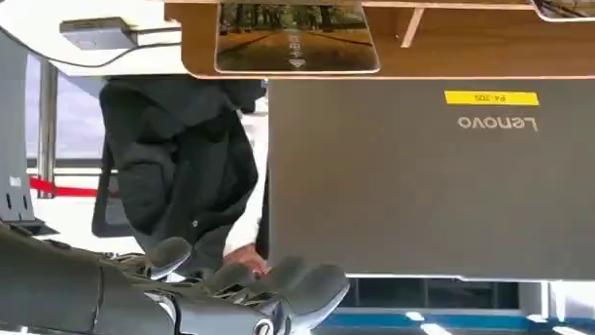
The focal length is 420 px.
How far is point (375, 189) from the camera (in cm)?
30.0
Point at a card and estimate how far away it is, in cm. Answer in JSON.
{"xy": [281, 39], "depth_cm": 14.2}
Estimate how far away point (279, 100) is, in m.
0.33
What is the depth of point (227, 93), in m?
0.68
